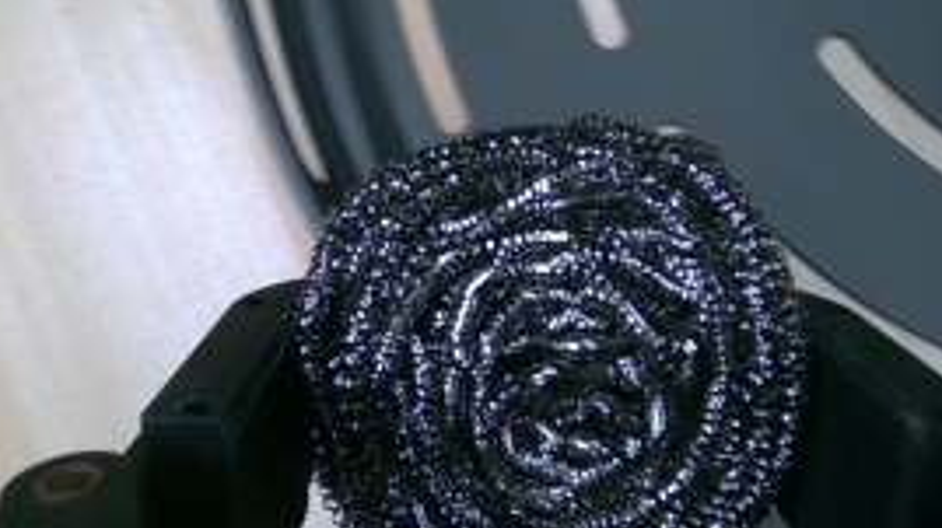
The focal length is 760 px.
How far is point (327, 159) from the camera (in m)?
0.178
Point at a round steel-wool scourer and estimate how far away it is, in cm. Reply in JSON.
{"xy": [555, 351], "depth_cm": 6.6}
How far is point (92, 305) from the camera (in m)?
0.186
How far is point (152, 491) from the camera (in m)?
0.065
